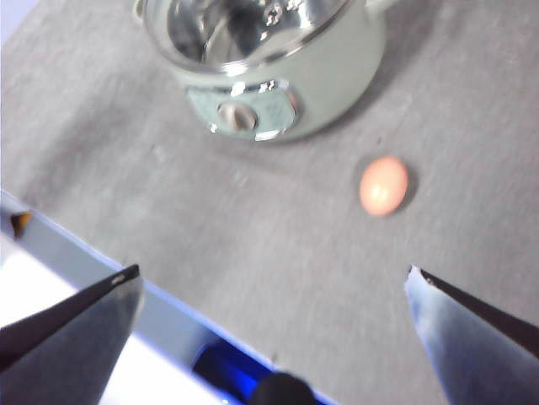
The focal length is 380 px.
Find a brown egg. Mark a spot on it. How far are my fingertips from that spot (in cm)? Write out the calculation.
Where the fingertips would meet: at (275, 274), depth ≈ 13.4 cm
Brown egg: at (384, 180), depth ≈ 36.2 cm
Ahead = object depth - fingertip depth = 36.2 - 13.4 = 22.8 cm
Right of the fingertips ≈ 10.3 cm
Down from the fingertips ≈ -4.5 cm
Straight-line distance = √(ahead² + right² + down²) = √(22.8² + 10.3² + (-4.5)²) = 25.4 cm
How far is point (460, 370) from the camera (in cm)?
10.2
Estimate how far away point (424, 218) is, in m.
0.371
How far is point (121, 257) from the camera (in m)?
0.464
